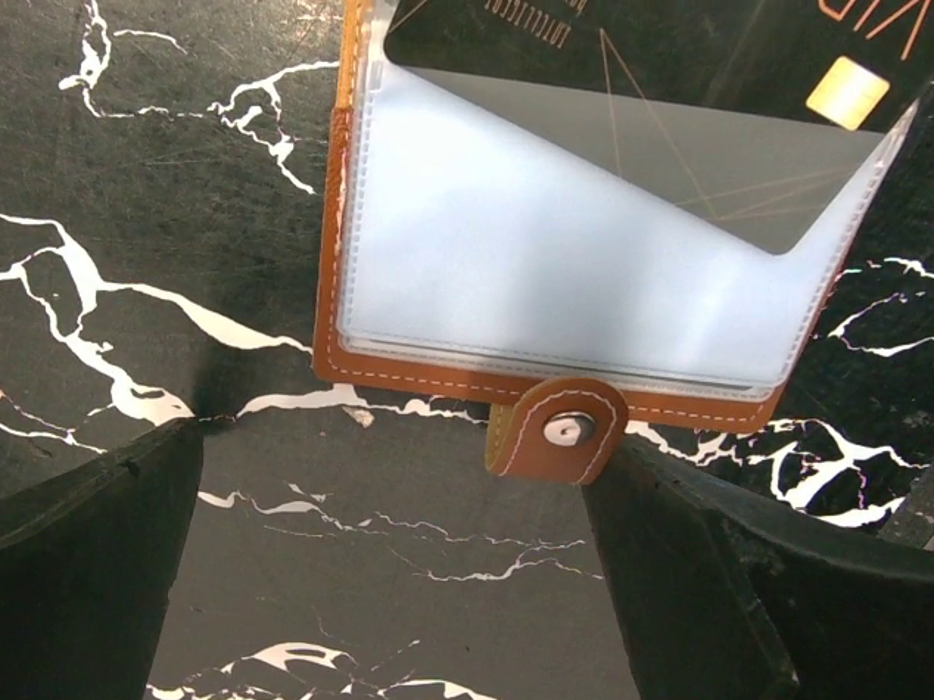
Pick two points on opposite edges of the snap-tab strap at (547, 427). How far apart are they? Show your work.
Actual size ≈ 2.8 cm
Edges: (491, 421), (621, 435)
Size in the image = sqrt((621 - 491)^2 + (435 - 421)^2) = 131 px
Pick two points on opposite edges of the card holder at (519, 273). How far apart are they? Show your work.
Actual size ≈ 10.1 cm
Edges: (325, 183), (829, 287)
Size in the image = sqrt((829 - 325)^2 + (287 - 183)^2) = 515 px
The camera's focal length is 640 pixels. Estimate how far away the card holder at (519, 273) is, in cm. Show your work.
Depth = focal length * actual size / size in the image = 640 * 10.1 / 515 = 12.6 cm
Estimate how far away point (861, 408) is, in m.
0.15
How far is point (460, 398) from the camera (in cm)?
14.0
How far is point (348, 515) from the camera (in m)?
0.16
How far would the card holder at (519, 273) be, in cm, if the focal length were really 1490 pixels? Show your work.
Depth = focal length * actual size / size in the image = 1490 * 10.1 / 515 = 29.2 cm
